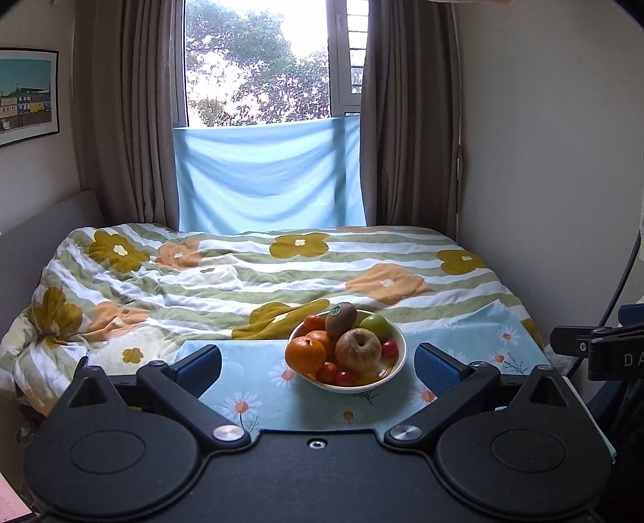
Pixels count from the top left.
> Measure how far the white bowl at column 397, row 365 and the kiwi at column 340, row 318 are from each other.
The 3D distance between the white bowl at column 397, row 365 and the kiwi at column 340, row 318 comes to 116 millimetres.
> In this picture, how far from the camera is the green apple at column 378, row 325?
From the look of it, the green apple at column 378, row 325 is 504 millimetres from the camera.
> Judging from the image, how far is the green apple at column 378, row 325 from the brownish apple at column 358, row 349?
The distance from the green apple at column 378, row 325 to the brownish apple at column 358, row 349 is 89 millimetres.
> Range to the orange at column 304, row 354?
The orange at column 304, row 354 lies at roughly 415 millimetres from the camera.
